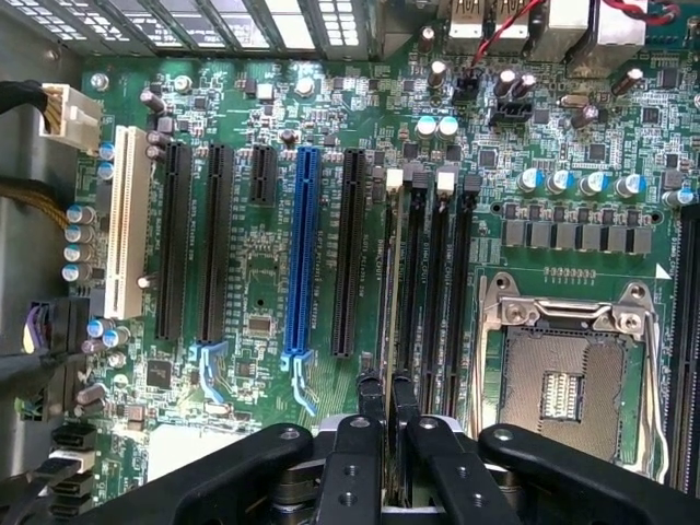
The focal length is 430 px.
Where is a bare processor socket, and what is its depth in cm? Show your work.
Pixel: (563, 383)
Edges: (475, 361), (651, 373)
Size in pixels = sqrt((651 - 475)^2 + (373 - 361)^2) = 176 px
Real size ≈ 7.4 cm
Distance from the camera = focal length * real size / size in pixels = 430 * 7.4 / 176 = 18.1 cm
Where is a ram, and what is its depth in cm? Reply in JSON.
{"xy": [391, 294], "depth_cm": 19.0}
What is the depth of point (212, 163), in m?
0.189
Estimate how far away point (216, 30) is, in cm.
17.8
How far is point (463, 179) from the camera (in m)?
0.172
